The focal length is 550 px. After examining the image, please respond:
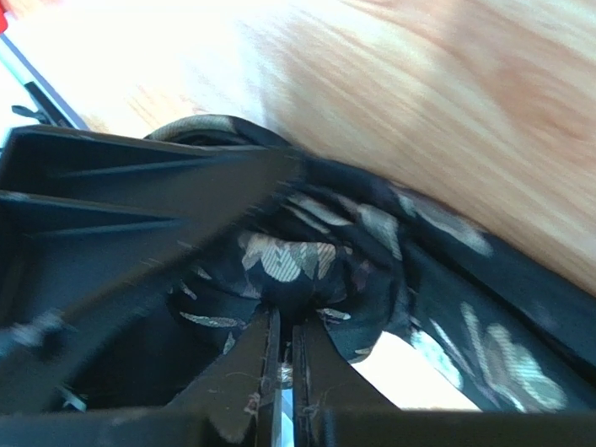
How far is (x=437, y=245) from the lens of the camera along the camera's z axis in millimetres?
128

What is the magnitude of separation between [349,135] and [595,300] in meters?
0.067

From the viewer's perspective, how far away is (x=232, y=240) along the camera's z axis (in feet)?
0.472

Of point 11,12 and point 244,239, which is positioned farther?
point 11,12

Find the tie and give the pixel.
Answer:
(300, 258)

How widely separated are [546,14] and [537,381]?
0.075 meters

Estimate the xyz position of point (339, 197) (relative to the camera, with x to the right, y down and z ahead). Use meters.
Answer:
(0.011, -0.007, 0.148)

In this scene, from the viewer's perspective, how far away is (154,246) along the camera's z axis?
137 mm

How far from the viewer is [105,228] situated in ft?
0.467

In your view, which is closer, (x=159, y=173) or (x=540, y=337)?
(x=540, y=337)

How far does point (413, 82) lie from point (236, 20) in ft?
0.214

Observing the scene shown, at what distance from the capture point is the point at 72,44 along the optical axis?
1.080ft

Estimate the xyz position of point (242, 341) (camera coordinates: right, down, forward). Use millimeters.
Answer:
(-12, 24, 112)

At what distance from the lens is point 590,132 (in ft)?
0.273

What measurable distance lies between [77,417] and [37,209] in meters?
0.119

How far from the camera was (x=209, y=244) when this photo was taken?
138mm

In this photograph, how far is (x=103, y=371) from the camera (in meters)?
0.169

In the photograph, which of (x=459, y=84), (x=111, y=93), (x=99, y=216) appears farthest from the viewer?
(x=111, y=93)
